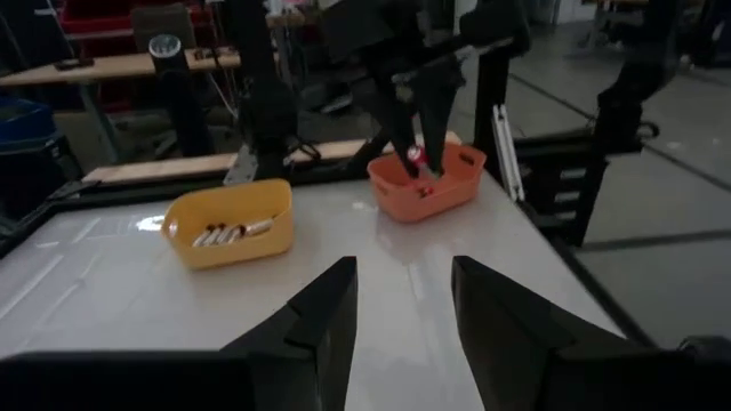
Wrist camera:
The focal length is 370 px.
1. What is the depth gap between the gripper fingertips and the orange tray at x=404, y=204, along the approach direction only?
(a) 14 inches
(b) 31 inches
(c) 66 inches
(d) 6 inches
(a) 14 inches
2. What is the depth gap between the gripper fingertips and the yellow tray at x=255, y=201, along the approach direction only?
(a) 30 inches
(b) 60 inches
(c) 7 inches
(d) 15 inches
(d) 15 inches
3. From the wrist camera, does the orange tray at x=404, y=204 show up left or right of the gripper?
(a) left
(b) right
(b) right
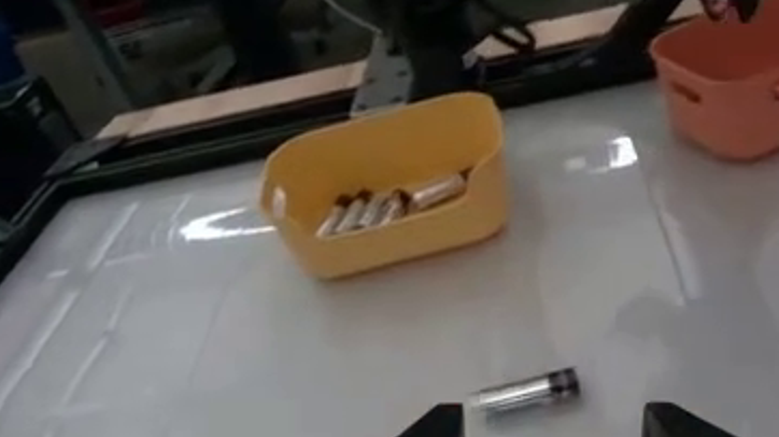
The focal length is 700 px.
4. What is the depth gap between the gripper fingertips and the yellow tray at x=429, y=138, along the approach direction only?
(a) 15 inches
(b) 32 inches
(a) 15 inches
5. What is the depth gap between the gripper fingertips and the battery at x=534, y=392, along the approach direction only?
(a) 5 inches
(b) 12 inches
(c) 8 inches
(c) 8 inches
6. From the wrist camera, does the yellow tray at x=429, y=138 show up left or right of the gripper?
(a) left
(b) right
(a) left
